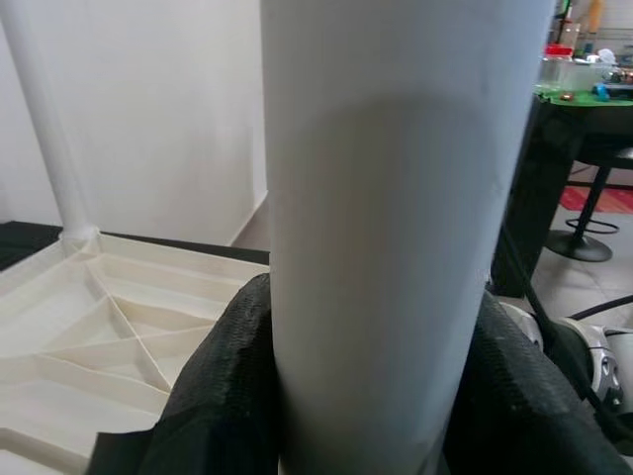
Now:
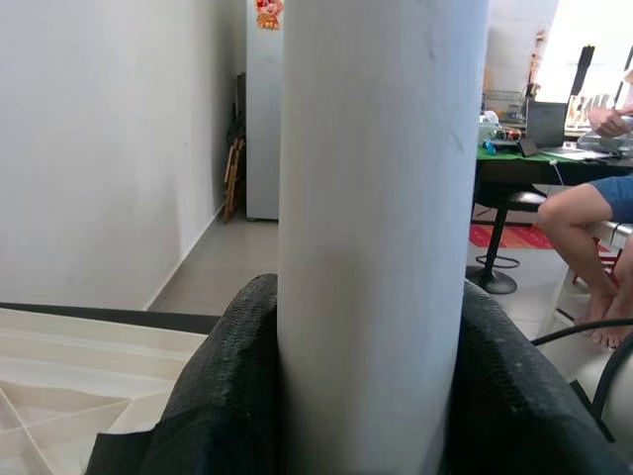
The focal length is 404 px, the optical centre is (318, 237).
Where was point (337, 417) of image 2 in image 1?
moved
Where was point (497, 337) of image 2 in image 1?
on the gripper
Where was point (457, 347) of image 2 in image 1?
on the gripper
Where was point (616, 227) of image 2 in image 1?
out of view
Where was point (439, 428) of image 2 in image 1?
on the gripper
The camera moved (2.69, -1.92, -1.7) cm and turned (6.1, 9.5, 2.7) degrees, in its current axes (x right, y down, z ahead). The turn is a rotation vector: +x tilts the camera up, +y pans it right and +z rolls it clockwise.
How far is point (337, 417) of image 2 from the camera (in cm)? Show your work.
In image 1: it moved, so can't triangulate
Depth by eye ≈ 6.1 cm
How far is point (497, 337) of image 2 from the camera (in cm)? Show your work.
In image 1: it moves with the camera, so can't triangulate
Depth by eye ≈ 6.4 cm
